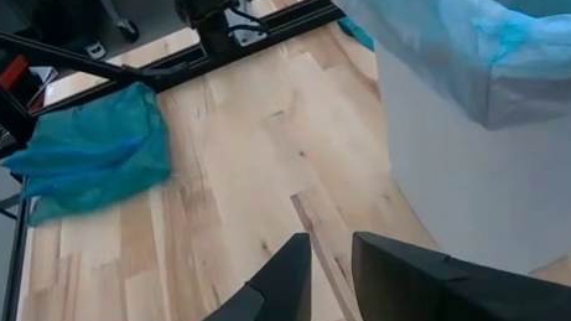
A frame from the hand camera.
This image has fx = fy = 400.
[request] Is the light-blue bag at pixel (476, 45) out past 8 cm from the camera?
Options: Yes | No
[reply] Yes
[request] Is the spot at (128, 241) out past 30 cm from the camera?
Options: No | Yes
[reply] Yes
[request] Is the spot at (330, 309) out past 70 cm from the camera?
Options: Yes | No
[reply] No
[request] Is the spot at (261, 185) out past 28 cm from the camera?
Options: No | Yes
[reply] Yes
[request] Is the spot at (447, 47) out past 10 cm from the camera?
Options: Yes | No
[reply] Yes
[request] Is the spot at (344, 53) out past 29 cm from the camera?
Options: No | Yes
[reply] Yes
